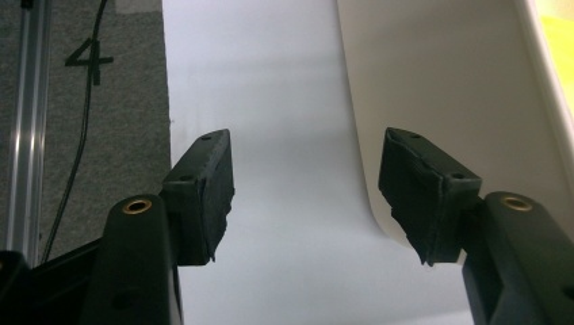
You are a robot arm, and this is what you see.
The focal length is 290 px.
Query: Compared with point (247, 60), is point (547, 224) farther from the camera?
Result: no
Query: What's the 3D distance point (92, 33) to point (547, 224), in centimetres? Leave out the unit.
Result: 114.6
Query: Which one is deeper in the image, point (184, 194) or point (92, 33)?
Result: point (92, 33)
Query: Checking: how far is point (190, 99) from my camera right now, in centimetres? Leave out the unit.
Result: 20.9
Query: Say the depth of point (302, 268). [centimetres] Leave out the unit.
Result: 19.5
Query: Point (330, 233) is how far from the camera, in centimetres? Leave out the unit.
Result: 20.1
